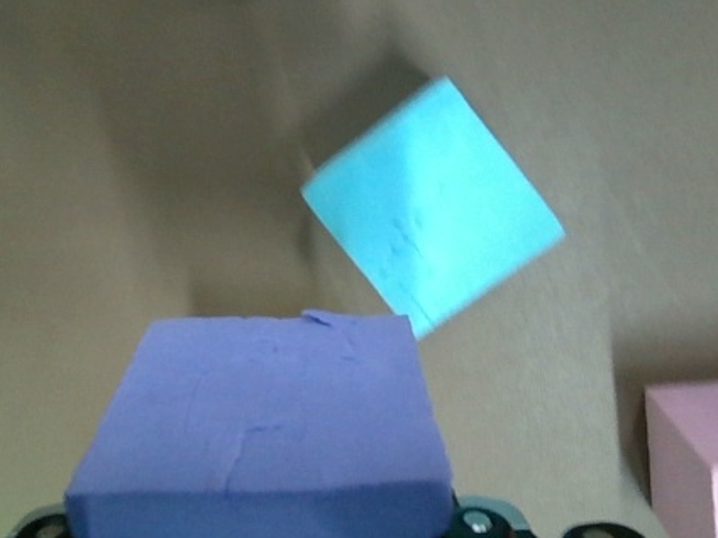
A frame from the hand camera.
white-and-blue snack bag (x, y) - can't see any white-and-blue snack bag
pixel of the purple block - (261, 461)
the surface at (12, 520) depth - 31.4 centimeters
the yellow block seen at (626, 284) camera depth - no yellow block visible
